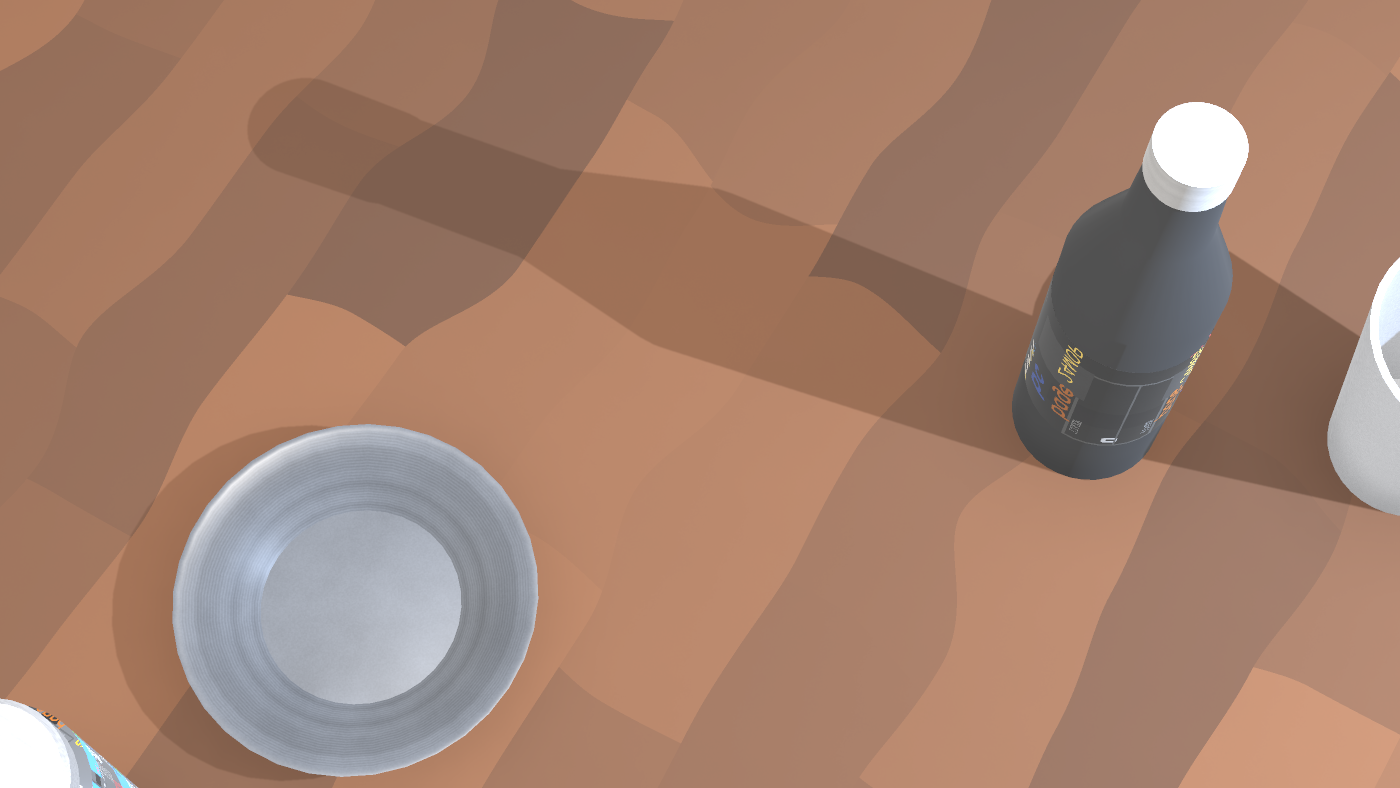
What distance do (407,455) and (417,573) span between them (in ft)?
0.15

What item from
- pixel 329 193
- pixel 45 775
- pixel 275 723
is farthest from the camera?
pixel 329 193

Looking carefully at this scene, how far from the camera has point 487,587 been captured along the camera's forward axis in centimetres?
88.3

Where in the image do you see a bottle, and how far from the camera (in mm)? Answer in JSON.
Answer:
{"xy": [1132, 302], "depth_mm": 767}

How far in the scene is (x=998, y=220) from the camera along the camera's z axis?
95.2cm

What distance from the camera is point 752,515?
905 mm

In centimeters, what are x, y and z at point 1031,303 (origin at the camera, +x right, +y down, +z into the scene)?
(13.7, -3.7, 93.8)

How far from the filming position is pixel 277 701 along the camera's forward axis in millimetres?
868

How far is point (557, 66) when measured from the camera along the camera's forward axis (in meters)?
0.98

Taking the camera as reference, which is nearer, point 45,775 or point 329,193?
point 45,775

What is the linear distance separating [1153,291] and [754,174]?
0.24 m

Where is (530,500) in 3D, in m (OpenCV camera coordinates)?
(-0.068, 0.043, 0.907)

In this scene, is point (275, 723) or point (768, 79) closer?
point (275, 723)

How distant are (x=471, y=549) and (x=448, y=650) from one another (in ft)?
0.13

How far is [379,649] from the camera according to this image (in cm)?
88.1

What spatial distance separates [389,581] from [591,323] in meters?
0.14

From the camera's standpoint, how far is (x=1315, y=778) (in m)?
0.86

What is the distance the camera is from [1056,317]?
31.90 inches
